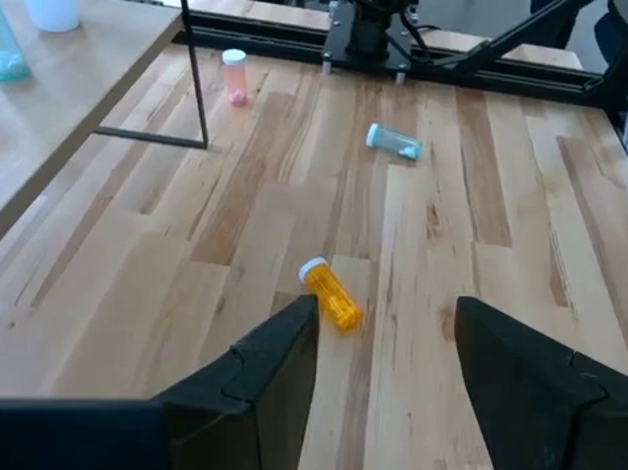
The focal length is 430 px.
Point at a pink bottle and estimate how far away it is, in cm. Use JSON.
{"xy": [234, 55], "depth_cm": 49.5}
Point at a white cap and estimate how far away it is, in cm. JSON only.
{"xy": [319, 259], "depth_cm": 36.0}
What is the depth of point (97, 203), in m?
0.406
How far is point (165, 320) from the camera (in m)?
0.336
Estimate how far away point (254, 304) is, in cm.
35.3
